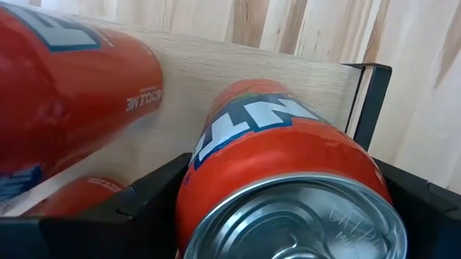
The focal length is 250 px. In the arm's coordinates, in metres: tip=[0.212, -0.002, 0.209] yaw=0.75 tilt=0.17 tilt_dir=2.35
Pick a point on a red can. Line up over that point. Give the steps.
Red can: pixel (85, 192)
Going straight down, the gripper lands at: (273, 165)
Gap right in the picture ~ -0.121 m
Gap up in the picture ~ -0.039 m
Picture right, in the arm's axes = (cos(yaw), sin(yaw)) = (cos(0.75), sin(0.75)) = (0.732, 0.682)
Picture up, in the arm's axes = (-sin(yaw), cos(yaw)) = (-0.682, 0.732)
Move = gap right * picture right + gap up * picture up = -0.121 * (0.732, 0.682) + (-0.039) * (-0.682, 0.732) = (-0.062, -0.111) m
Target = tip + move = (0.212, -0.002) + (-0.062, -0.111) = (0.150, -0.113) m
Length of the move = sqrt((-0.062)**2 + (-0.111)**2) = 0.127 m
Lined up to begin with (within 0.02 m)? 0.127 >= 0.02, so no
